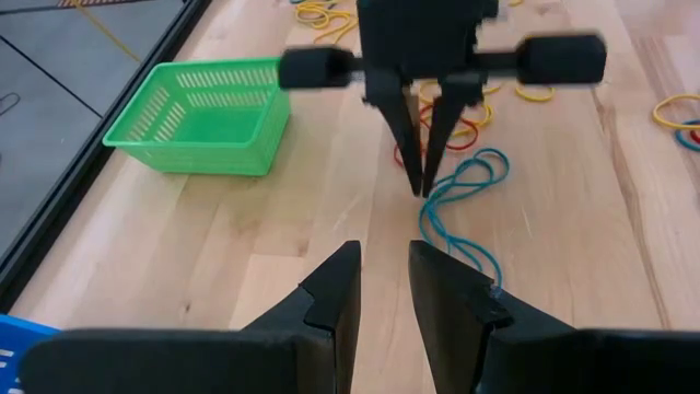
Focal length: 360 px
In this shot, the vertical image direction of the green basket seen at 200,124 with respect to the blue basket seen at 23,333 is up.
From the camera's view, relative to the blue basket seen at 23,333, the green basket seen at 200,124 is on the right.
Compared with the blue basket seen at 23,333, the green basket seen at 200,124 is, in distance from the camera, farther.
